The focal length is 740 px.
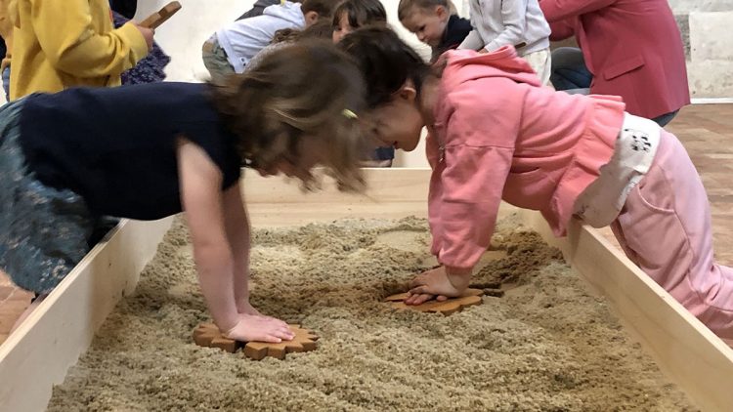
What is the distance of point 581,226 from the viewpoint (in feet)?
4.41

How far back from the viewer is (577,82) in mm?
2869

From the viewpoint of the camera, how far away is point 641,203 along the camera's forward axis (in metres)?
1.23

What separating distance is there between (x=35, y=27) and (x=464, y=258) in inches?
39.4

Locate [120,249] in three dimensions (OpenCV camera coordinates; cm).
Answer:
(-44, 8, 131)

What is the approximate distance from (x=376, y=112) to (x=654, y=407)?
57 centimetres

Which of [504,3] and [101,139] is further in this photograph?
[504,3]

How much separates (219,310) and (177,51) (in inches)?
100

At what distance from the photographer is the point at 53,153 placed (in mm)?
1107

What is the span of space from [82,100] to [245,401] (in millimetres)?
548

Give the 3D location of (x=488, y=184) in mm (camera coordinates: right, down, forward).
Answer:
(194, -35, 1178)

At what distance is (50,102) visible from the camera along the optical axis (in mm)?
1136

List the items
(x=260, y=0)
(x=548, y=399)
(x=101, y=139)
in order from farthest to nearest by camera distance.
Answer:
1. (x=260, y=0)
2. (x=101, y=139)
3. (x=548, y=399)

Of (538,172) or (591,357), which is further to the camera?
(538,172)

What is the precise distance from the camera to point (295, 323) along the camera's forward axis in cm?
121

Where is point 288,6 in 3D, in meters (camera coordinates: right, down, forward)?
(-0.27, -0.70, 2.57)

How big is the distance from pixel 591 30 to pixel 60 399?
5.45ft

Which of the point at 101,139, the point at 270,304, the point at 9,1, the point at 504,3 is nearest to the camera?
the point at 101,139

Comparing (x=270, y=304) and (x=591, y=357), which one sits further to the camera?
(x=270, y=304)

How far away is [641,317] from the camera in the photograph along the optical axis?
1.05 meters

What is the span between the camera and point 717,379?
0.84 meters

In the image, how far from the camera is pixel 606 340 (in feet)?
3.49

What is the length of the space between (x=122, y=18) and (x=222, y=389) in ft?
4.79
